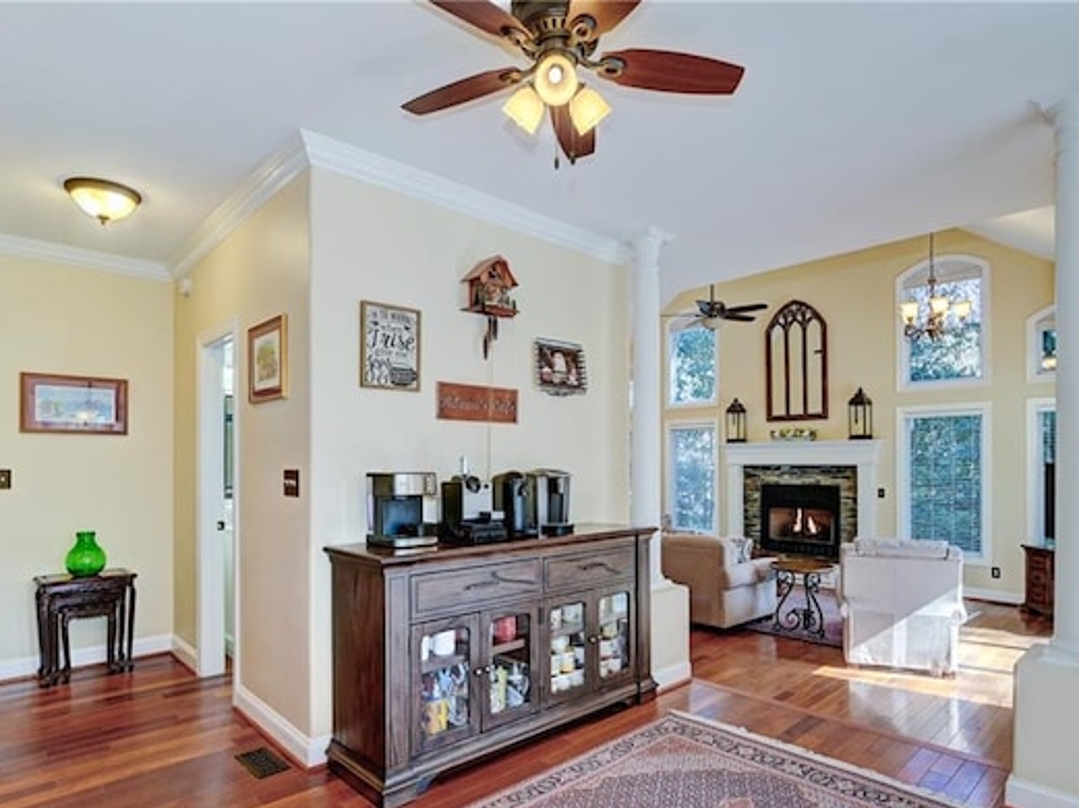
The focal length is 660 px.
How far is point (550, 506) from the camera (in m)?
3.375
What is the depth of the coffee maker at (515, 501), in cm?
324.2
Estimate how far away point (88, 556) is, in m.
4.117
